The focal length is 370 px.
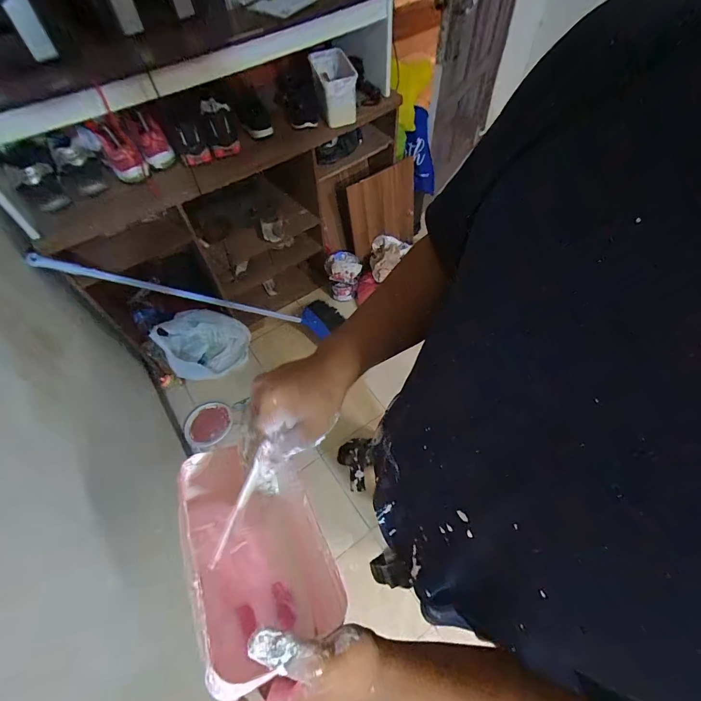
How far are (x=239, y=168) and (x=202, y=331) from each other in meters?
0.676

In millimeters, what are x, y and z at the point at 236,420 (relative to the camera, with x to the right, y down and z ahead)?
(-431, 262, 1390)

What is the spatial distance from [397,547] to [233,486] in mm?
188

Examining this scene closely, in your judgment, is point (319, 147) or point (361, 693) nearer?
point (361, 693)

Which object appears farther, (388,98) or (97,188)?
(388,98)

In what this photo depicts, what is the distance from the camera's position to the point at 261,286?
1595 millimetres

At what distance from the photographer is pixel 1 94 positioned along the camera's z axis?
2.589 ft

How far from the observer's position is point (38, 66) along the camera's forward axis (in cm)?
81.7

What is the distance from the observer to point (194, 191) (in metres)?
1.106

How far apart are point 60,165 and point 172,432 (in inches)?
37.37

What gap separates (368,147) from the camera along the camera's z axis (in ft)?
4.545

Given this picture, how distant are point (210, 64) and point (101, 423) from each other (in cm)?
113.8

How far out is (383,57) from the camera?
125.5cm

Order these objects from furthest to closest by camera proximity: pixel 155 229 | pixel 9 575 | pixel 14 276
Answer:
pixel 155 229 → pixel 14 276 → pixel 9 575

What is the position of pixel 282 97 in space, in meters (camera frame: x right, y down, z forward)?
(-0.247, -0.917, 1.336)

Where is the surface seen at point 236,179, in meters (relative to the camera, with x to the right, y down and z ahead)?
(-0.343, -0.515, 1.110)

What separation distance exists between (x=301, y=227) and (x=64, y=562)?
1.212m

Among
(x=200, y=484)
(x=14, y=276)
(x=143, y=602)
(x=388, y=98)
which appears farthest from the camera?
(x=388, y=98)

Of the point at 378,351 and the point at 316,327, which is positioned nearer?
the point at 378,351

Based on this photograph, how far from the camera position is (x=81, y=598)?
0.564m

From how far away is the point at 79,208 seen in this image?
1.009 meters

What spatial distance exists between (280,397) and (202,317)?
131.3 centimetres

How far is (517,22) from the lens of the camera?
202.5 centimetres
